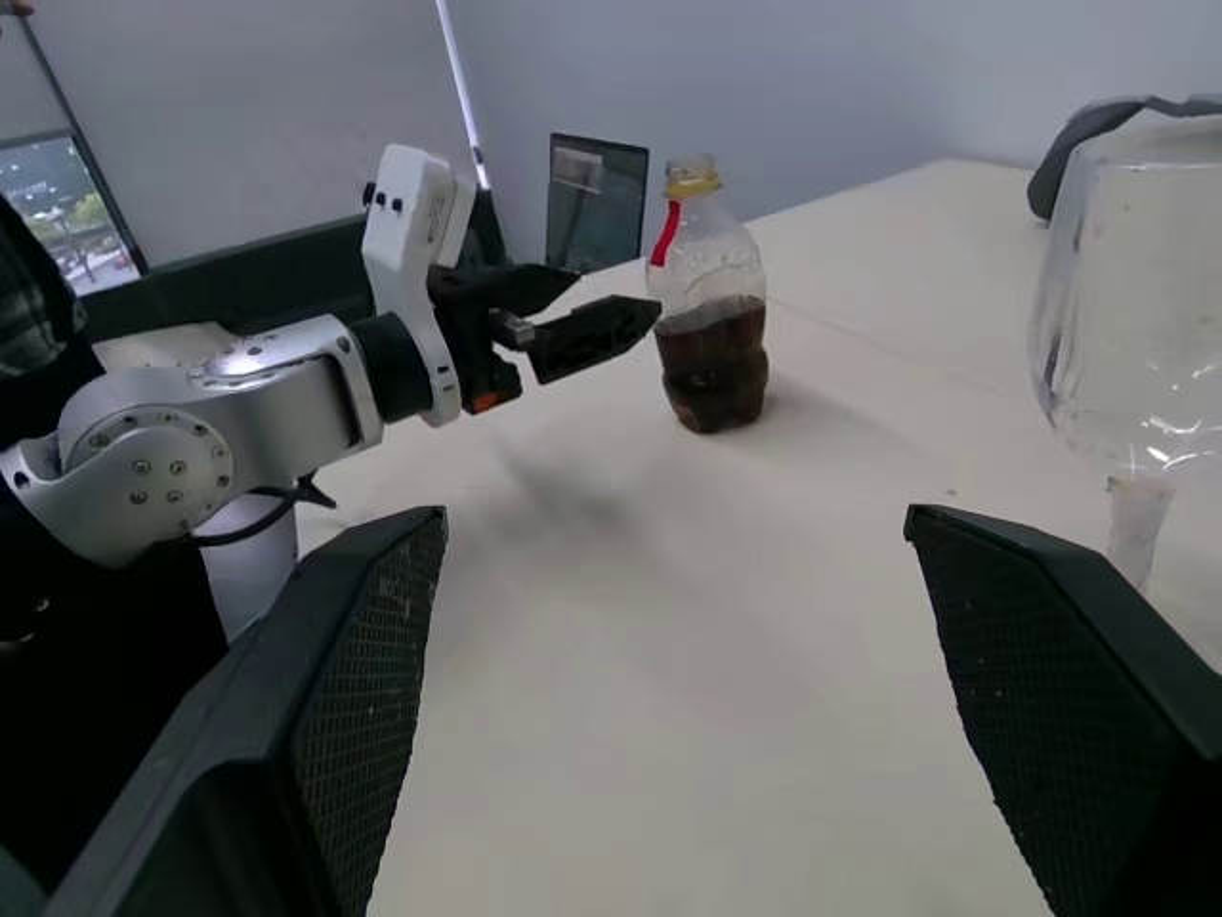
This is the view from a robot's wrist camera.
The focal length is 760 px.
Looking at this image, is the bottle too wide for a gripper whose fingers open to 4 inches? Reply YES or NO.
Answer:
NO
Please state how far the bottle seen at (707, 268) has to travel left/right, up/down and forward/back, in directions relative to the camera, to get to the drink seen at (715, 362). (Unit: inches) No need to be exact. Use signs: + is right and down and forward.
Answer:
(0, 2, 1)
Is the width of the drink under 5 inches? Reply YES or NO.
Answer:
YES
